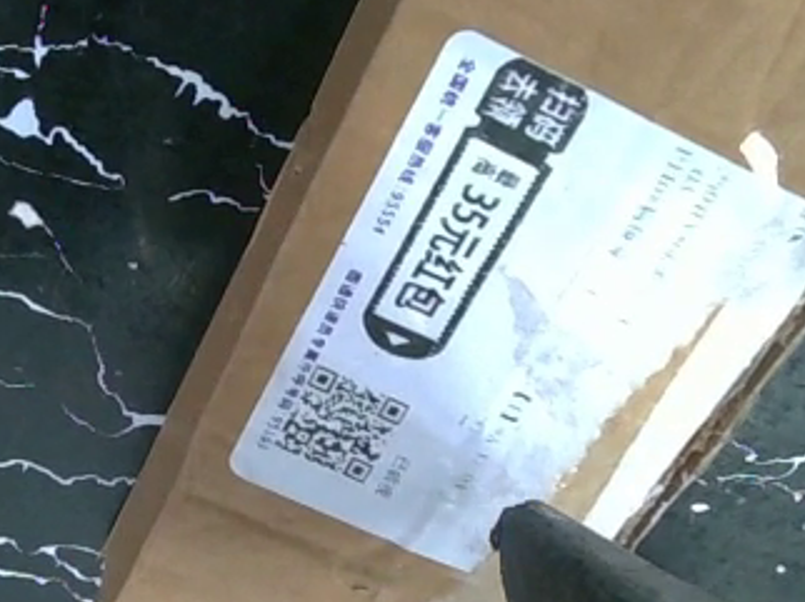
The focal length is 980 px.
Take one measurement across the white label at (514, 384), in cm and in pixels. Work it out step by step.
True span ≈ 7.6 cm
Endpoints: (425, 556), (652, 122)
Span in the image = √((652 − 425)² + (556 − 122)²) = 490 px
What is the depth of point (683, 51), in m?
0.123
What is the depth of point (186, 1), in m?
0.194
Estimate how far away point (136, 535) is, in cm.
18.0
